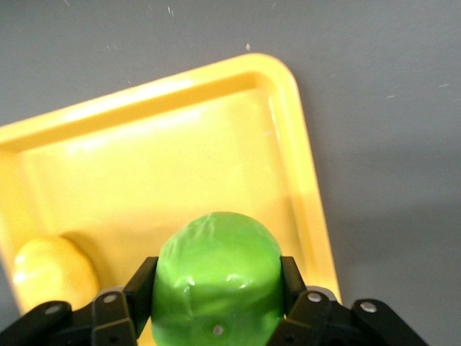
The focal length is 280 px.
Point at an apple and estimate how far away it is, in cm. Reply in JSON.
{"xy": [217, 281], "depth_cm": 12.0}
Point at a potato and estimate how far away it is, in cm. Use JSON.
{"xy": [52, 272], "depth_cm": 25.8}
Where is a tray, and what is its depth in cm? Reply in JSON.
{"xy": [166, 166], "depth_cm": 26.4}
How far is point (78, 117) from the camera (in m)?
0.24
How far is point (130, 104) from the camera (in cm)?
23.6
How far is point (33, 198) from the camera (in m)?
0.28
